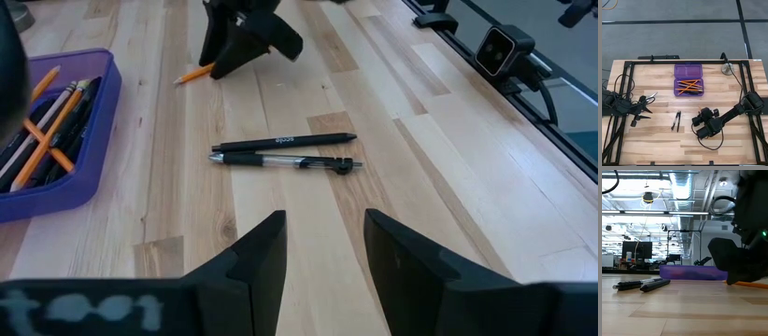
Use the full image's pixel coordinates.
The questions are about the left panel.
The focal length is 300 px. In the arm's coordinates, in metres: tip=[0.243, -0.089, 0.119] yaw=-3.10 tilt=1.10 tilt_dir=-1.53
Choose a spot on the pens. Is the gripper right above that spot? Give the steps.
Pens: pixel (283, 161)
Going straight down, the gripper lands at: (317, 328)
Gap right in the image ≈ -0.027 m
Gap up in the image ≈ 0.143 m
Image right, in the arm's axes = (cos(yaw), sin(yaw)) = (cos(-3.10), sin(-3.10)) = (-0.999, -0.042)
Image up, in the arm's axes = (-sin(yaw), cos(yaw)) = (0.042, -0.999)
Move = gap right × image right + gap up × image up = -0.027 × (-0.999, -0.042) + 0.143 × (0.042, -0.999) = (0.033, -0.142) m
New position = tip + move = (0.243, -0.089) + (0.033, -0.142) = (0.276, -0.231) m
Distance to move = √(0.033² + (-0.142)²) = 0.146 m
Lined up (within 0.02 m)? 0.146 ≥ 0.02, so no
